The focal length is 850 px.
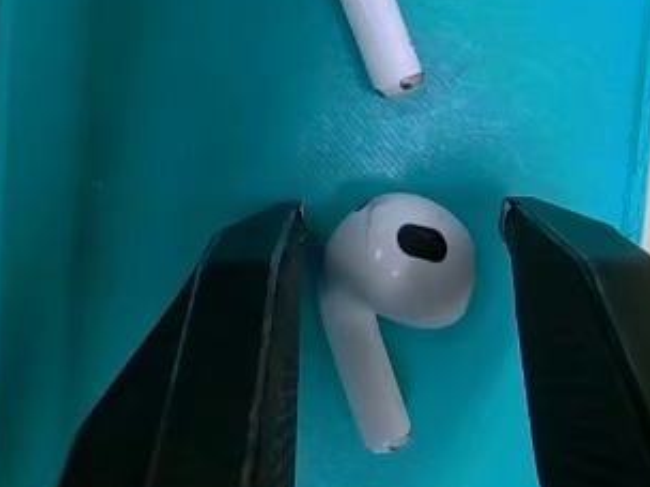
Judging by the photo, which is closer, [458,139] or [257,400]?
[257,400]

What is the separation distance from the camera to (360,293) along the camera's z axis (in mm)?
105

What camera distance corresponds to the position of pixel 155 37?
10.1cm

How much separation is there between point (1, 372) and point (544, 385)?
0.05m

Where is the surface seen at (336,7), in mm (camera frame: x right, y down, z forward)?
(1, -30, 103)

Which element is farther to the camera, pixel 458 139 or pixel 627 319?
pixel 458 139

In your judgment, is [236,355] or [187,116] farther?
[187,116]

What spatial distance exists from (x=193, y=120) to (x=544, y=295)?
1.86 inches

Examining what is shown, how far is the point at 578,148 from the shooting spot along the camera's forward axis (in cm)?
11.4

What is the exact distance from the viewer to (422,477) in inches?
4.58

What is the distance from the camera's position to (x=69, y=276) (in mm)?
96

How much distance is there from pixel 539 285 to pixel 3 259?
0.168ft

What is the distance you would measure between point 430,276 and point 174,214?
0.03 meters

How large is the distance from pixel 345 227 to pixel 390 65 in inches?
0.83

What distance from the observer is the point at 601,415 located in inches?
2.73

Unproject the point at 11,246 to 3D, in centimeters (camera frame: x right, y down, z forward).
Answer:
(-2.8, 0.0, 7.7)

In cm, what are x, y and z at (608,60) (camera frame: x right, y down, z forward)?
(3.9, -2.5, 11.3)

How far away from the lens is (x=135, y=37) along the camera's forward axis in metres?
0.10

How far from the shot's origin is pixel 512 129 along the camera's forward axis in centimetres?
11.2

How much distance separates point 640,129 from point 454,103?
2.8cm

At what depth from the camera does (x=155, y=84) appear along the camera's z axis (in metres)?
0.10
